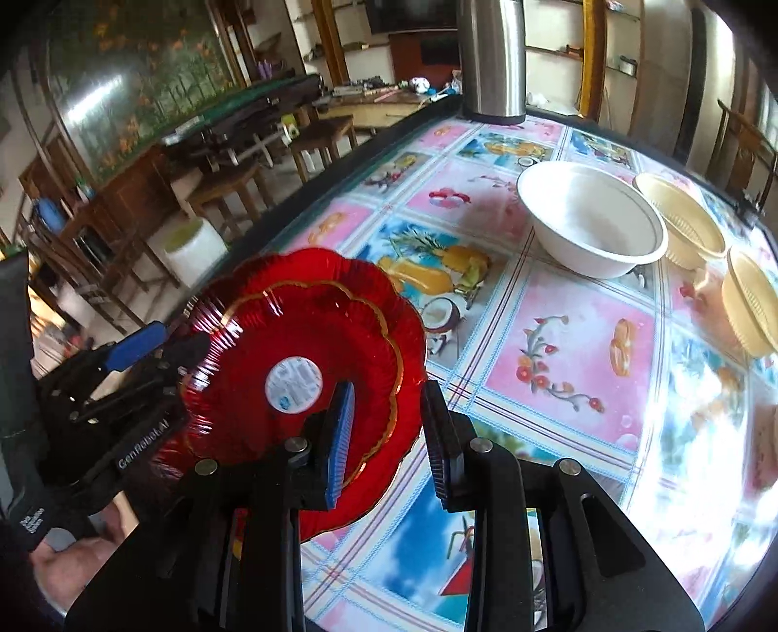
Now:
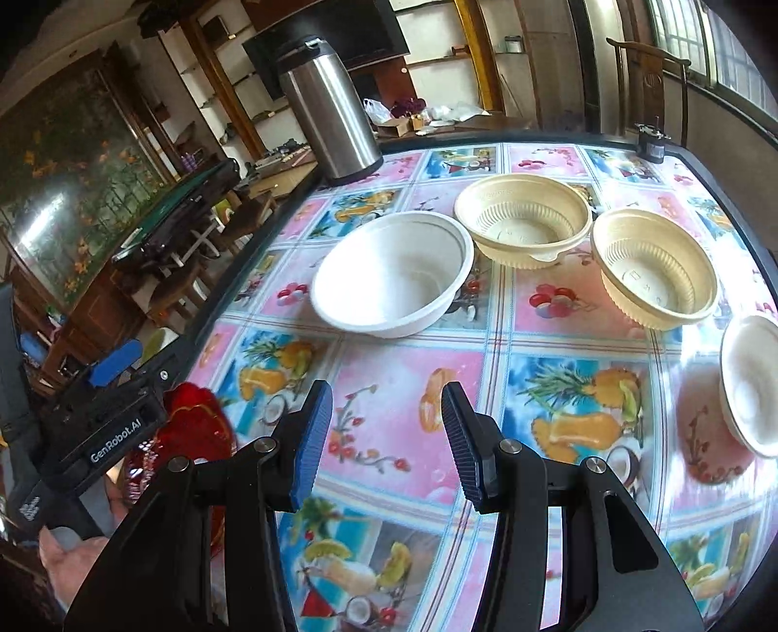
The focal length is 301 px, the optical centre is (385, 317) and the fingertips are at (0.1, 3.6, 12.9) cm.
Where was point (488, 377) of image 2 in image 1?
[658, 341]
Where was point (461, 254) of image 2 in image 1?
[652, 228]
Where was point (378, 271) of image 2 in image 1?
[568, 208]
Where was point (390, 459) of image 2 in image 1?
[585, 396]
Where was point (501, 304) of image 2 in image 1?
[661, 283]
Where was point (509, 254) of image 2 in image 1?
[681, 245]
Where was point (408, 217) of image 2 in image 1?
[599, 174]
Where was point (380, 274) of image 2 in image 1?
[570, 211]
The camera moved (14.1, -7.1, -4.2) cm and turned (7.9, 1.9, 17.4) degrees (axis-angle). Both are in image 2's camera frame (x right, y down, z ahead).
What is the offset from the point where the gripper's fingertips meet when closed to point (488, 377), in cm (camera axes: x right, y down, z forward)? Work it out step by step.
Match in image 1: (658, 341)
Lens distortion: too large to triangulate
Depth ≈ 22.1 cm
Right of the camera ≈ 8.0 cm
Down from the camera ≈ 4.7 cm
Offset = (right, down, depth) − fingertips = (8.0, 4.7, 22.1) − (0.1, 3.6, 12.9) = (7.9, 1.1, 9.2) cm
Between the fingers? no
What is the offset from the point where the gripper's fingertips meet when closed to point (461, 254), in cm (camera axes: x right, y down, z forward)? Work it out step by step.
Match in image 1: (652, 228)
Lens distortion: too large to triangulate
Depth ≈ 24.8 cm
Right of the camera ≈ 6.5 cm
Down from the camera ≈ -5.5 cm
Offset = (right, down, depth) − fingertips = (6.5, -5.5, 24.8) − (0.1, 3.6, 12.9) = (6.4, -9.1, 11.9) cm
Between the fingers? no
